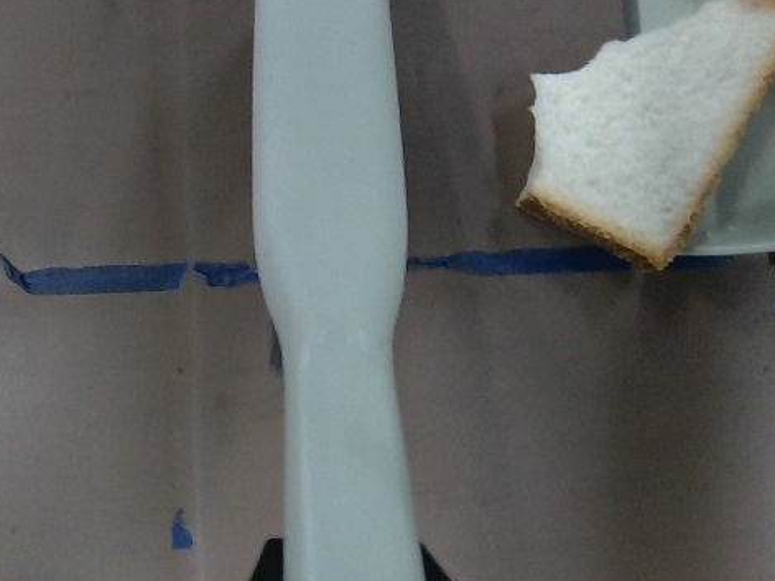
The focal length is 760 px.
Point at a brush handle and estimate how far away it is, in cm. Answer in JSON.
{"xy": [329, 163], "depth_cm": 14.9}
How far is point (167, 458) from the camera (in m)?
0.283
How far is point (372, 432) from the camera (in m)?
0.132
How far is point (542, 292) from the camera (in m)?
0.294
